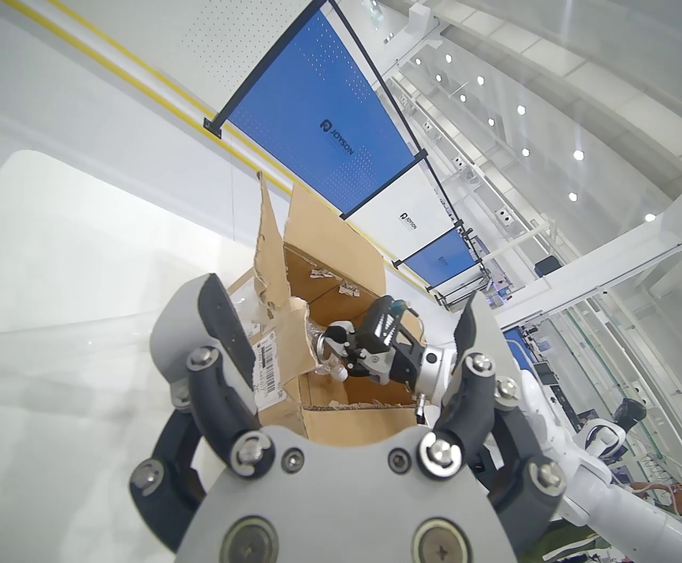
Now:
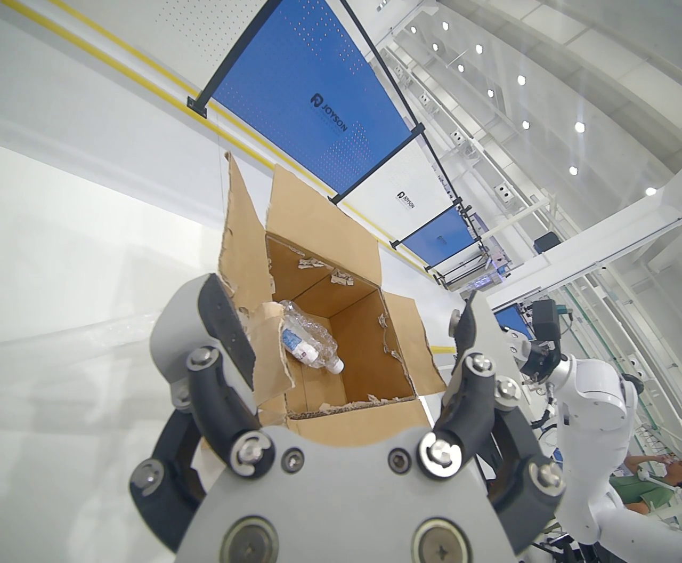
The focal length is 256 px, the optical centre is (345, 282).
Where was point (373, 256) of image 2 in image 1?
[378, 270]
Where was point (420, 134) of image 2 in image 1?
[422, 159]
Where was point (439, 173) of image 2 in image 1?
[441, 196]
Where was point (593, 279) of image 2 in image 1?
[595, 303]
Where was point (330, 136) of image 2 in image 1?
[337, 159]
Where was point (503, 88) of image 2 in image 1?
[504, 117]
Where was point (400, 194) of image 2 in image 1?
[403, 215]
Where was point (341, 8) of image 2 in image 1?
[350, 41]
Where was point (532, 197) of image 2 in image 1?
[532, 221]
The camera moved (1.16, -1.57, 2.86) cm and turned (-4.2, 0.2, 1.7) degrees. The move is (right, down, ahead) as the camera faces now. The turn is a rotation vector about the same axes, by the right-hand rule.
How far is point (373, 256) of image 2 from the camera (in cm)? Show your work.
Same point in image 1: (378, 270)
Lens distortion: small
Corrected for the turn = (378, 270) rotated by (4.2, -0.2, -1.7) degrees = (377, 250)
Disparity in y = 250 - 256 = -6 px, too small to triangulate
Estimated depth ≈ 56.2 cm
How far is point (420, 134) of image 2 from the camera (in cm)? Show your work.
Same point in image 1: (422, 159)
Lens distortion: small
Corrected for the turn = (422, 159) rotated by (4.2, -0.2, -1.7) degrees = (420, 133)
Disparity in y = 133 - 134 = -1 px, too small to triangulate
Estimated depth ≈ 238.1 cm
